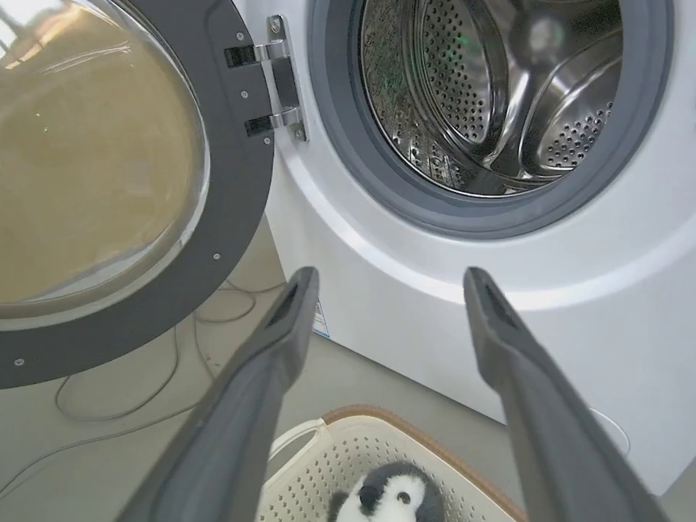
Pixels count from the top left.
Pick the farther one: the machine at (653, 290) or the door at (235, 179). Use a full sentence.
In this photo, of the machine at (653, 290) and the door at (235, 179), the more distant one is the door.
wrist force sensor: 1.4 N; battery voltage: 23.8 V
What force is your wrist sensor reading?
My wrist force sensor is reading 1.4 N.
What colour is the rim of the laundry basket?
Brown.
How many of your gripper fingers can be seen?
Two.
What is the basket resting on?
It is resting on a plain greyish floor.
